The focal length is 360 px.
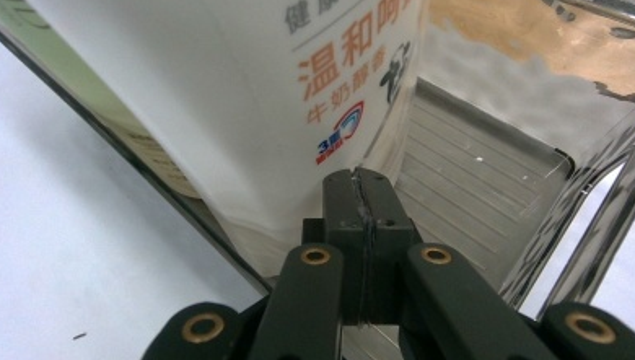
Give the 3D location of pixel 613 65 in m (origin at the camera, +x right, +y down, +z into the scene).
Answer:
(0.118, -0.046, 0.138)

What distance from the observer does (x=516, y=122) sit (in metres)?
0.188

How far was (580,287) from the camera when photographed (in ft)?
0.286

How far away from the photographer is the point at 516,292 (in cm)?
15.4

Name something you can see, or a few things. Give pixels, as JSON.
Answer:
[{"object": "basket", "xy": [222, 243]}]

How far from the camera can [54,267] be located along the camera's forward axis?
18.3cm

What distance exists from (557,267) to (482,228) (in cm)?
3.5

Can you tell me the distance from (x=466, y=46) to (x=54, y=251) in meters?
0.239

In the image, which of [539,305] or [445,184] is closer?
[539,305]

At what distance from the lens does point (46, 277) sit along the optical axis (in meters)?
0.181

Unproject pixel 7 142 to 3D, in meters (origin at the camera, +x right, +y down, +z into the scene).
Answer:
(-0.198, -0.024, 0.227)

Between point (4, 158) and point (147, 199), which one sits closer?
point (147, 199)

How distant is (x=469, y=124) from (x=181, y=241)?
0.168m

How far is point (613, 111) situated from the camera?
14.9 cm

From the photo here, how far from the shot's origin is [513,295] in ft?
0.504

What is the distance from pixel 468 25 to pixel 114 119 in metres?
0.159

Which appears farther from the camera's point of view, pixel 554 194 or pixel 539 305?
pixel 554 194

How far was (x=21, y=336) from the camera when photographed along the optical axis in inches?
6.65
